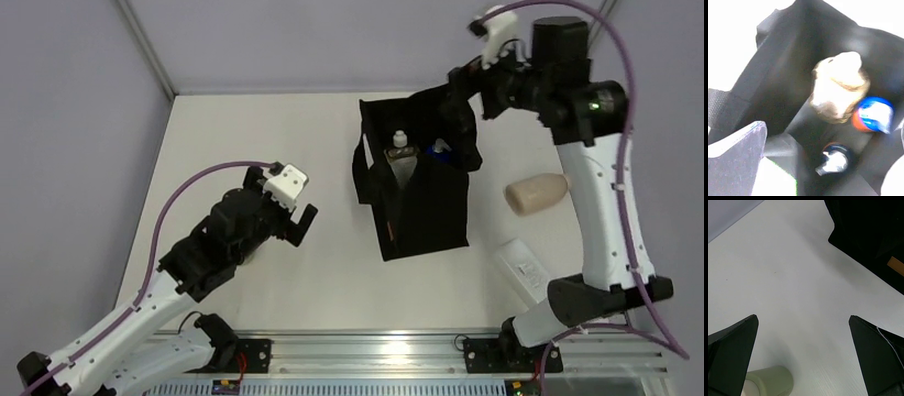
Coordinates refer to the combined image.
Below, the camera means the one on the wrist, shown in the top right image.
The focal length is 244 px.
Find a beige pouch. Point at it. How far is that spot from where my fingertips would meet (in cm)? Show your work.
Where the fingertips would meet: pixel (832, 126), depth: about 14.9 cm
Beige pouch: pixel (836, 85), depth: about 39.1 cm
Forward = object depth - fingertip depth = 39.1 - 14.9 = 24.2 cm
Right of the fingertips: about 0.3 cm
Down from the fingertips: about -3.3 cm
Distance = sqrt(forward^2 + right^2 + down^2) = sqrt(24.2^2 + 0.3^2 + (-3.3)^2) = 24.4 cm
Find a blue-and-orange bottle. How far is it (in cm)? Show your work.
Pixel: (872, 114)
Opposite edges: (871, 131), (874, 97)
Apparent size = sqrt((874 - 871)^2 + (131 - 97)^2) = 34 px
Actual size: about 5.7 cm
Depth = focal length * actual size / apparent size = 244 * 5.7 / 34 = 40.9 cm
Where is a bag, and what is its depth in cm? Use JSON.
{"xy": [790, 60], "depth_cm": 35.5}
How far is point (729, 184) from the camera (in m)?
0.104
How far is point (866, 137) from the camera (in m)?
0.449
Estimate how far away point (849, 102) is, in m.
0.395
